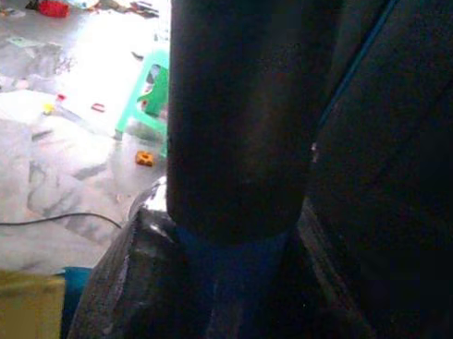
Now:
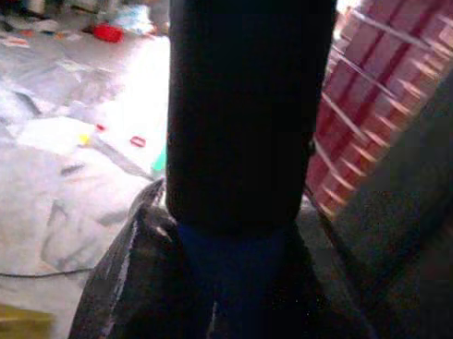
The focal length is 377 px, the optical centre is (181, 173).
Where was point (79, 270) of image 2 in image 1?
[63, 215]
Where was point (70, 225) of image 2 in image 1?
[49, 181]
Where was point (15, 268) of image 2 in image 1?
[6, 218]
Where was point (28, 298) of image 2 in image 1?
[23, 240]
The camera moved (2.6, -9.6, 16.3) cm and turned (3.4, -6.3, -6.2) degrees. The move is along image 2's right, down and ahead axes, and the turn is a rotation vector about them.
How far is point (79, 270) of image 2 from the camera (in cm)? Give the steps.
Same point in image 1: (63, 215)
Lens distortion: small
With the camera's turn undone = (63, 215) rotated by (-3.4, 6.3, 6.2) degrees = (102, 226)
Parallax in y = 226 - 270 = -44 px
Pixels from centre = 226 - 173 = 53 px
Depth = (focal length * move down - pixels from centre * move ahead) / parallax = (377 * (-9.6) - 53 * 16.3) / (-44) = (-3619.2 - 863.9) / (-44) = -4483.1 / (-44) = 101.9 cm
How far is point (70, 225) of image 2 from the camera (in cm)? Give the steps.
Same point in image 1: (49, 181)
Lens distortion: small
With the camera's turn undone = (49, 181) rotated by (-3.4, 6.3, 6.2) degrees = (92, 191)
Parallax in y = 191 - 225 = -34 px
Pixels from centre = 191 - 173 = 18 px
Depth = (focal length * move down - pixels from centre * move ahead) / parallax = (377 * (-9.6) - 18 * 16.3) / (-34) = (-3619.2 - 293.4) / (-34) = -3912.6 / (-34) = 115.1 cm
